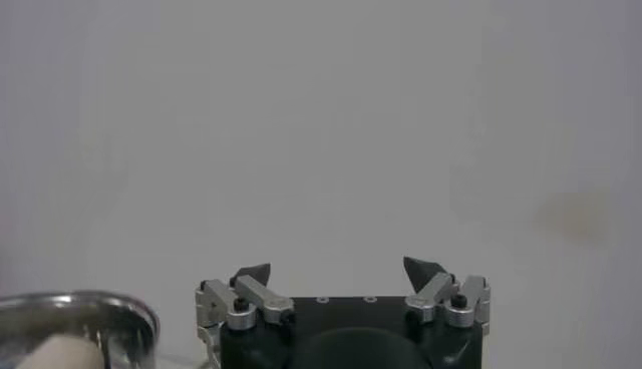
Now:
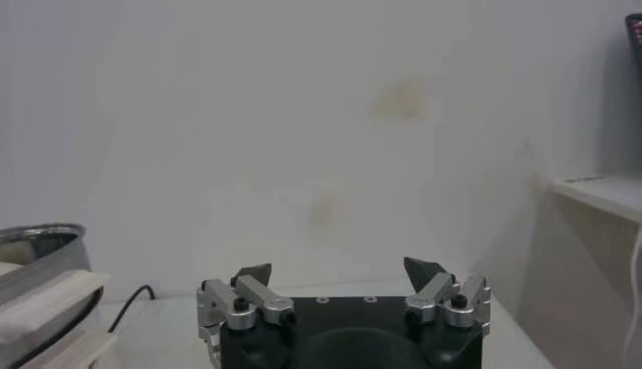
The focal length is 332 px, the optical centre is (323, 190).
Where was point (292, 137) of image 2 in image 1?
[409, 226]
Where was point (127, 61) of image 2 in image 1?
[241, 115]
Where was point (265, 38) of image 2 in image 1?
[397, 106]
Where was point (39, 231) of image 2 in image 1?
[119, 298]
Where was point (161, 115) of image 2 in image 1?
[263, 176]
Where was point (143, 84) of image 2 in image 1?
[252, 141]
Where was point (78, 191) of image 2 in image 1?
[168, 237]
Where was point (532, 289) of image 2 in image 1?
out of view
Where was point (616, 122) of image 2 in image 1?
out of view
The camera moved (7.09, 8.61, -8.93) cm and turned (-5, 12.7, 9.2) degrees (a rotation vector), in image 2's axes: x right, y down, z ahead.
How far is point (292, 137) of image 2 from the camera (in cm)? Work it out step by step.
Match in image 1: (409, 226)
Lens distortion: small
Corrected for the turn = (409, 226) rotated by (5, -12.7, -9.2) degrees = (336, 188)
Shift in y = 188 - 137 = 51 px
Pixels from centre = 188 - 190 = -2 px
Depth = (focal length · move down - pixels from centre · move ahead) / shift = (332 · 8.61 - (-2) · (-8.93)) / 51 = (2858.52 - 17.86) / 51 = 2840.66 / 51 = 55.7 cm
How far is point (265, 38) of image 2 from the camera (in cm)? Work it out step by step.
Match in image 1: (397, 106)
Lens distortion: small
Corrected for the turn = (397, 106) rotated by (5, -12.7, -9.2) degrees = (307, 71)
Shift in x = 307 - 265 = 42 px
Pixels from centre = 307 - 323 = -16 px
Depth = (focal length · move right - pixels from centre · move ahead) / shift = (332 · 7.09 - (-16) · (-8.93)) / 42 = (2353.88 - 142.88) / 42 = 2211 / 42 = 52.6 cm
